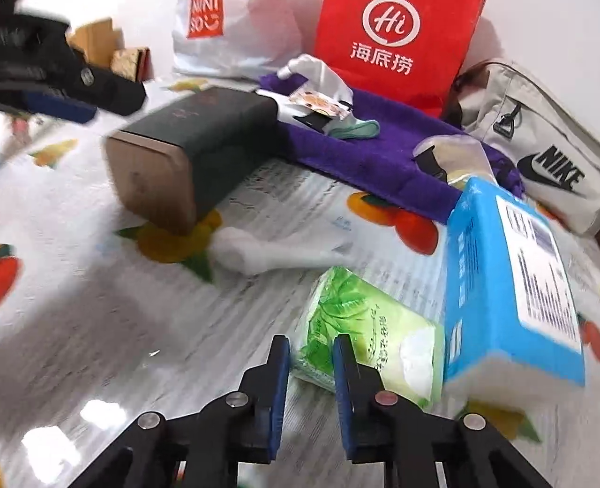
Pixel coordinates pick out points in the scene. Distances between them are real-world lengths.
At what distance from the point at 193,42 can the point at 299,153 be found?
0.349m

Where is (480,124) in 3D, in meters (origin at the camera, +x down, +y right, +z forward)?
(-0.192, 0.274, 0.354)

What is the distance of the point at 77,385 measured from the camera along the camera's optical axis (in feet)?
0.345

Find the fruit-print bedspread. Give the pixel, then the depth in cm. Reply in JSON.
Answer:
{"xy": [71, 326], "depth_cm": 12.6}

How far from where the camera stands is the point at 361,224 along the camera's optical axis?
219 mm

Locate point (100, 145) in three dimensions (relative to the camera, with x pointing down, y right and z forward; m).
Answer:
(-0.117, -0.226, 0.256)

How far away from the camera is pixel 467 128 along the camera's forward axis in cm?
38.7

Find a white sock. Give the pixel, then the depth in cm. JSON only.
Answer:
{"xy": [268, 251], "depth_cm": 16.8}

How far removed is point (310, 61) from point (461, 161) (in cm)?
21.1

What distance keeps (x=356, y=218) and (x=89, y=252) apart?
202mm

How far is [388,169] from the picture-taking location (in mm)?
226

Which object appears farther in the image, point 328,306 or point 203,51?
point 203,51

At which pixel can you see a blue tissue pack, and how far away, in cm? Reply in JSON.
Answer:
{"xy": [507, 289], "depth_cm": 11.9}

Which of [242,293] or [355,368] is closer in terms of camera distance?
[355,368]

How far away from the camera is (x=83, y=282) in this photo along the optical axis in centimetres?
14.6

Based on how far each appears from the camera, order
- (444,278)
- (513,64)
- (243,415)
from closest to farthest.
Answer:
(243,415), (444,278), (513,64)

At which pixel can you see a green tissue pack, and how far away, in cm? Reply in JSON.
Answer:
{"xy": [376, 336], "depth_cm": 13.2}

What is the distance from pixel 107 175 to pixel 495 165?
39.9 cm

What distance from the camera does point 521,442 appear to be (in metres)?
0.109

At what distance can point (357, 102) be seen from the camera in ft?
1.244

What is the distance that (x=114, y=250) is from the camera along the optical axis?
6.59 inches
